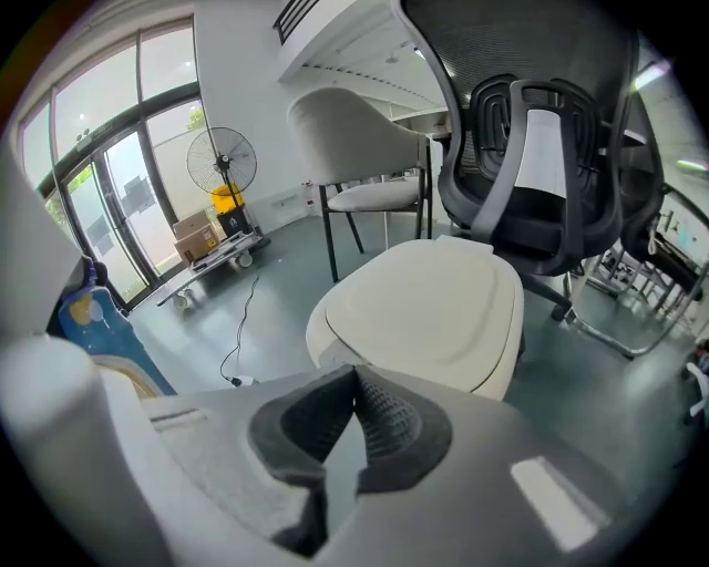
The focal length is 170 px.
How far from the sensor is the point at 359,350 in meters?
0.14

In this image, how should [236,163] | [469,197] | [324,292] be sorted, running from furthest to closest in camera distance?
[236,163]
[324,292]
[469,197]

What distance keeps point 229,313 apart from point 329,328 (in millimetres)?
1085

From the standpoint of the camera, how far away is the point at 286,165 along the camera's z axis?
7.494ft

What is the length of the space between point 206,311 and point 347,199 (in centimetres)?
124.2

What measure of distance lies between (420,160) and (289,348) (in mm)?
848

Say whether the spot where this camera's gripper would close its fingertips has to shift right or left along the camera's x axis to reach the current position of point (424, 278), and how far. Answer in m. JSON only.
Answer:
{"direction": "right", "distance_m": 0.091}

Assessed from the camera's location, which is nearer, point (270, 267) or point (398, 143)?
point (398, 143)

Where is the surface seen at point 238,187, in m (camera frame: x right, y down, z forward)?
(-1.501, -1.212, 1.726)

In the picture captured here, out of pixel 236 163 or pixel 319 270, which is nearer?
pixel 319 270

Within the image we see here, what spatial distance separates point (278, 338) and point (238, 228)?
6.542ft

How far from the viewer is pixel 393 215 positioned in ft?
5.76

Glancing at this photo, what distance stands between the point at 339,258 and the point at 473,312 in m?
1.09

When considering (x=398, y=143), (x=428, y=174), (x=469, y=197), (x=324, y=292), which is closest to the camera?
(x=469, y=197)

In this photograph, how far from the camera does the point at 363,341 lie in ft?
0.48

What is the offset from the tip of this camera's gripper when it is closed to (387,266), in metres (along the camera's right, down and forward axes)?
(0.051, -0.075, 0.126)

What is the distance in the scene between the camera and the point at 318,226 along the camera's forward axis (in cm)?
203.3

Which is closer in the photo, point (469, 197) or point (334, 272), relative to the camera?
point (469, 197)

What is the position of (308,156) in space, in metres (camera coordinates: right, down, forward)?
(-0.153, -0.406, 0.457)

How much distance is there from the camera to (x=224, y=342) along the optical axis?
2.380ft

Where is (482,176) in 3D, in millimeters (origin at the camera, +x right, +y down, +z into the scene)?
(315, -263, 317)

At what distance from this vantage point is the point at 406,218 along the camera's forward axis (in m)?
1.61

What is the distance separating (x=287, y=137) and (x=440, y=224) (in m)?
2.72

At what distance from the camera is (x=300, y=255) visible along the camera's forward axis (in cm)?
139.0

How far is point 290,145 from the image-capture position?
86.95 inches

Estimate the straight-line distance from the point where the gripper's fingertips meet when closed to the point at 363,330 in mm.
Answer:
53

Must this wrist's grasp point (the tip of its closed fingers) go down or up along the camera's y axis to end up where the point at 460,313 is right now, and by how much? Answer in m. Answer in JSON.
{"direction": "up", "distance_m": 0.022}
